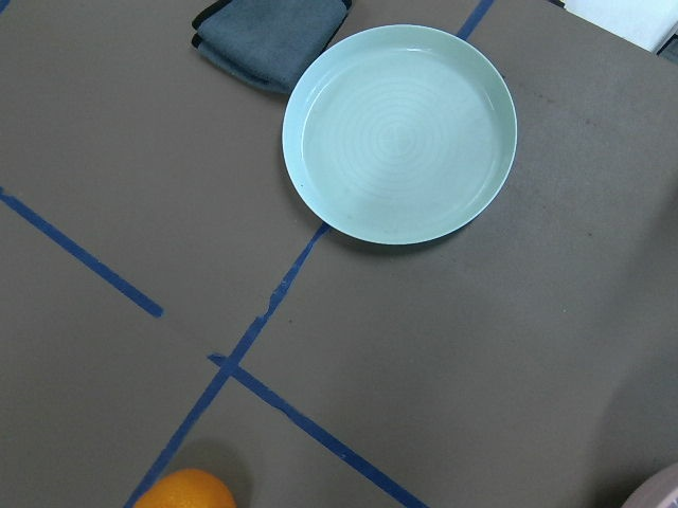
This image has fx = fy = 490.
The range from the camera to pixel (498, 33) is 41.5cm.
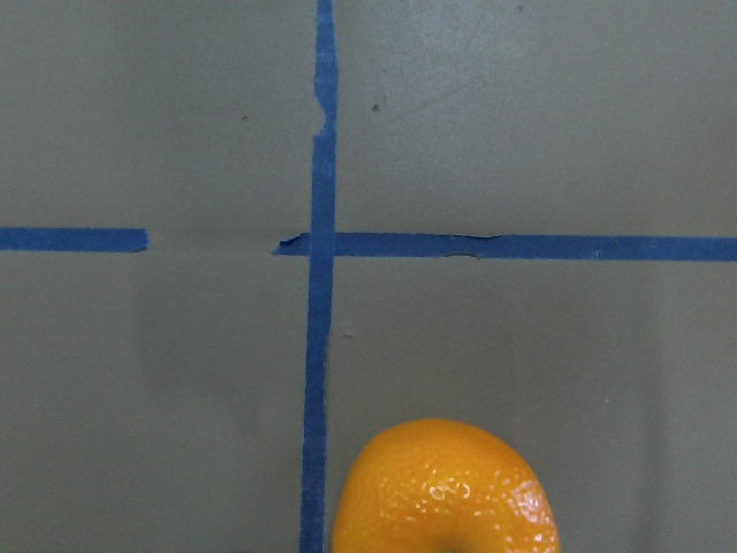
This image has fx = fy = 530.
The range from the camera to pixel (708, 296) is 21.3cm.
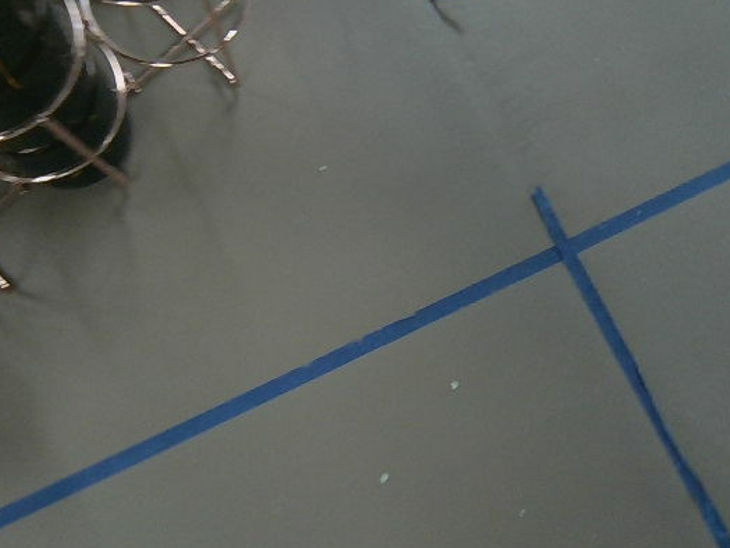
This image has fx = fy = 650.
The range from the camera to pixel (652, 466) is 36.6cm.
